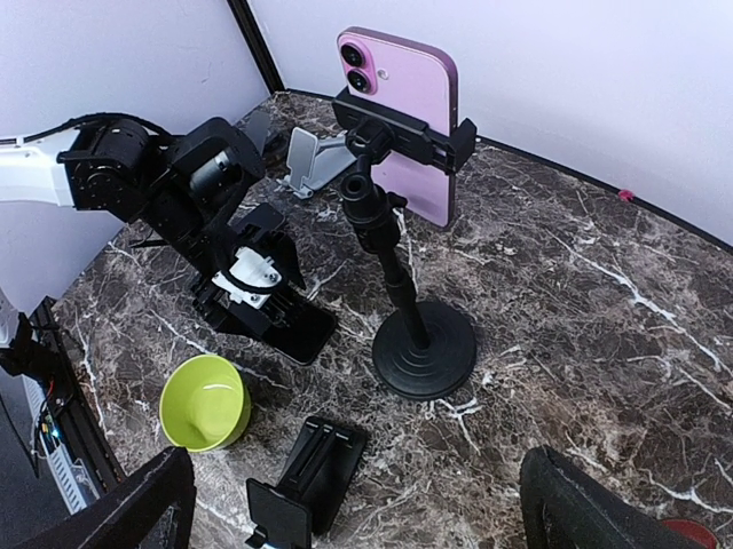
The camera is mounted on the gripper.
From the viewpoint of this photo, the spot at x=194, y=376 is 42.7cm away.
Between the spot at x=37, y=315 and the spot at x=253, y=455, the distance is 62.9cm.
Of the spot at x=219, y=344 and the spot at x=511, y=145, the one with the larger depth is the spot at x=511, y=145.
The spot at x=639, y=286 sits 38.0cm from the camera.
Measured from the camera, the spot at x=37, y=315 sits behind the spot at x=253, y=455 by 25.0cm.
